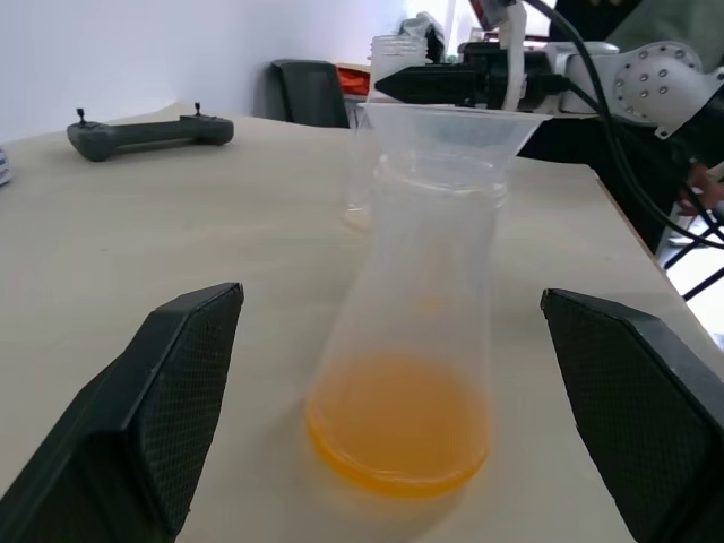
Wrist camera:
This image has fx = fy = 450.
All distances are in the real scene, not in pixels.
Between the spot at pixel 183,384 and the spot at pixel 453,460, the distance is six inches.
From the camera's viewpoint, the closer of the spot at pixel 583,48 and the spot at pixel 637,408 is the spot at pixel 637,408.
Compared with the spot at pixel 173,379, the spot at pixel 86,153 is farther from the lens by nineteen inches.
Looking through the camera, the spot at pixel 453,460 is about eight inches away.
